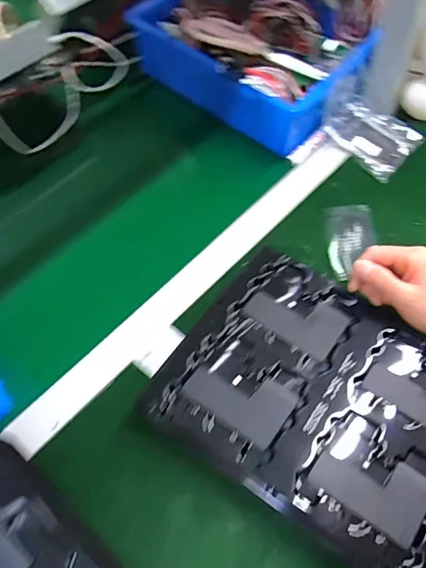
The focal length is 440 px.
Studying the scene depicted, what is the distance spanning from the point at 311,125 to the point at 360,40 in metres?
0.121

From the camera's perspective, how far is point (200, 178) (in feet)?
1.934

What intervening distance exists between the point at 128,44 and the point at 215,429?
625 mm

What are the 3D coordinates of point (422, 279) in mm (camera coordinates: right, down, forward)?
(196, -4, 391)

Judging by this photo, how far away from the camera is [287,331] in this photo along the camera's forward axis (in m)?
0.430

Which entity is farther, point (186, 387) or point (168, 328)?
point (168, 328)

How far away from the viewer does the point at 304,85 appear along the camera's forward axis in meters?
0.577

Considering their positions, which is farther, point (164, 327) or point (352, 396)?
point (164, 327)

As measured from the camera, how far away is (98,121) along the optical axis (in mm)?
687

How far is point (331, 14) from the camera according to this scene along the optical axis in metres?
0.609

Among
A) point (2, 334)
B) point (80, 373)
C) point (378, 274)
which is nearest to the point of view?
point (378, 274)

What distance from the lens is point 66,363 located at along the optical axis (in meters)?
0.587

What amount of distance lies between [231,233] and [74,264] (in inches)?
7.93

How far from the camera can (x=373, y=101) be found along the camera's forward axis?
592 millimetres

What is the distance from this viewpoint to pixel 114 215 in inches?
22.87

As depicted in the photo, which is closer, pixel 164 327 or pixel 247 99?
pixel 164 327

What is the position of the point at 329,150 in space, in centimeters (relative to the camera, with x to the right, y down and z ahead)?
(16.0, -17.9, 59.6)

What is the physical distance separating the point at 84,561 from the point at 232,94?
524 mm

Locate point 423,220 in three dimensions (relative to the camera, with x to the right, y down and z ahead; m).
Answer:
(0.261, -0.078, 0.522)

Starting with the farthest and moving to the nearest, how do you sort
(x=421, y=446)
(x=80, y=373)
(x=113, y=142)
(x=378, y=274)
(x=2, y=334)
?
(x=113, y=142), (x=2, y=334), (x=80, y=373), (x=378, y=274), (x=421, y=446)

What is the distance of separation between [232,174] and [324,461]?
0.382 m

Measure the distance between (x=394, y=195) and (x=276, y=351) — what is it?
28.5 centimetres

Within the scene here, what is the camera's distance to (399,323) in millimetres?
419
